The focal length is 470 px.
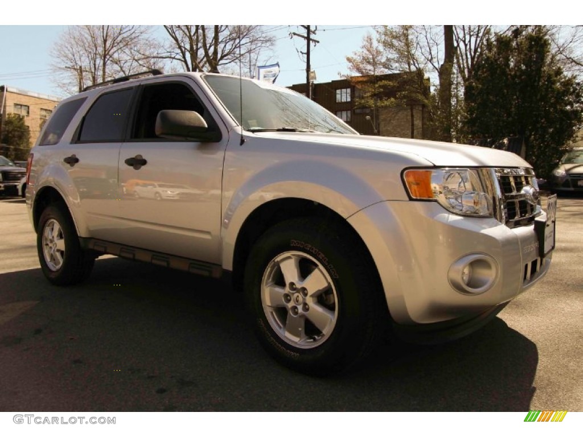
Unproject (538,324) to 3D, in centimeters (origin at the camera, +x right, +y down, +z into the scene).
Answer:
(173, 74, 329)

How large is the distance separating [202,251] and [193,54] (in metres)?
29.5

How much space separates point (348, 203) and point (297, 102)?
1.77m

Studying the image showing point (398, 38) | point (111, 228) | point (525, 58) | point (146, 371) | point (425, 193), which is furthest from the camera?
point (398, 38)

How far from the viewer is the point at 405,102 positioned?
1211 inches

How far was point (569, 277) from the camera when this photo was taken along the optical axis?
4512 millimetres

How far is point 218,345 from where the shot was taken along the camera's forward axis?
301 centimetres

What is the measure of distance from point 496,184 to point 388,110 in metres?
40.2

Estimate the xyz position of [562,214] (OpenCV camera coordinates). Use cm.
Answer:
(567, -8, 984)

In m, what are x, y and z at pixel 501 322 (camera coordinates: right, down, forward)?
(1.49, 0.74, 3.34)

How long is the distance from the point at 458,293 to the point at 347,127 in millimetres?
2286

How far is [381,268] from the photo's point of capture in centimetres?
225

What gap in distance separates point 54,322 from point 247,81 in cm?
231

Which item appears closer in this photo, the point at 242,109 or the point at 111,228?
the point at 242,109

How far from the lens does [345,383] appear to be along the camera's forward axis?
2.45m

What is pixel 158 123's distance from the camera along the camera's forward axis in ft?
9.59

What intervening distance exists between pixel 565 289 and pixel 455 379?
2.23 m

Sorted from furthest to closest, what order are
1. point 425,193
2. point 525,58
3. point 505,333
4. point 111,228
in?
point 525,58, point 111,228, point 505,333, point 425,193

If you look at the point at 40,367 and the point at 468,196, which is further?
the point at 40,367

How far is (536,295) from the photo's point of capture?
3.98 metres

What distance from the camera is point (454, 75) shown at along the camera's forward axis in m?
21.3

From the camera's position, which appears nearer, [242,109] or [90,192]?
[242,109]

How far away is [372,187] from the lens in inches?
90.5
